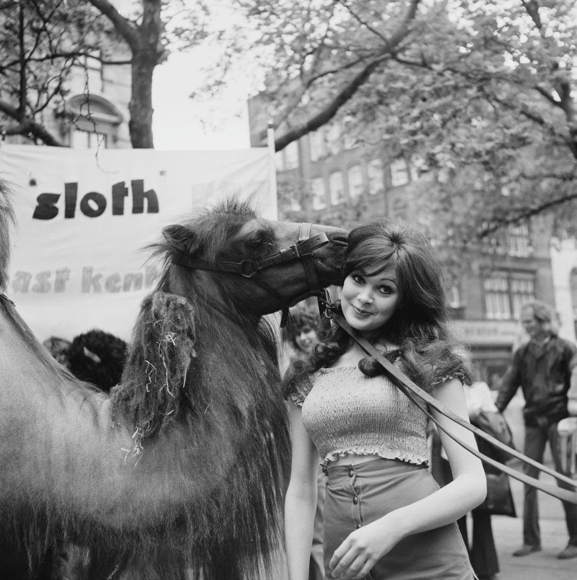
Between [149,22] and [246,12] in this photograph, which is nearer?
[149,22]

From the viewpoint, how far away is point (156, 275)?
9.50ft

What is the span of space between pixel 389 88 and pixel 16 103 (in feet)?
12.2

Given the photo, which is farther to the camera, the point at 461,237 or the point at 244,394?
the point at 461,237

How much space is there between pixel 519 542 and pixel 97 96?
10618mm

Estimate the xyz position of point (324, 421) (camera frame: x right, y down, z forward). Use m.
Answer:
(0.11, 0.39, 2.18)

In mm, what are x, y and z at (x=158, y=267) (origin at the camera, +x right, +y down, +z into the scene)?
(-664, -117, 3795)

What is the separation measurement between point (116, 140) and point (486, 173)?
7.56 meters

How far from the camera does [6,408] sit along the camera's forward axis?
217cm

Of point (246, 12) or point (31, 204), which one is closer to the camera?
point (31, 204)

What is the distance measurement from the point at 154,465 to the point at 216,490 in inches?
8.1

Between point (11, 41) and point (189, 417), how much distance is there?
15.0 ft

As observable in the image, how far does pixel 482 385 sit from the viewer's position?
5.65 m

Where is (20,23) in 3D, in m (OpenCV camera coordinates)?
(-2.00, -1.99, 5.52)

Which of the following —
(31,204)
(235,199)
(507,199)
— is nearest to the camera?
(235,199)

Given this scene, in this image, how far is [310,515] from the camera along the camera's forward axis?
2.25m

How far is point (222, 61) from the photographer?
7945mm

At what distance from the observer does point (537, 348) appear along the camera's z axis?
662 centimetres

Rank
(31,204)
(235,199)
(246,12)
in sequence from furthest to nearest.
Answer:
(246,12) > (31,204) > (235,199)

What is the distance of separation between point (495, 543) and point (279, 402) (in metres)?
5.41

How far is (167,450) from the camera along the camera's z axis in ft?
7.40

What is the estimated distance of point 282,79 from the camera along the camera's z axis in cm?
837

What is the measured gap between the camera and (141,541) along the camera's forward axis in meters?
2.19
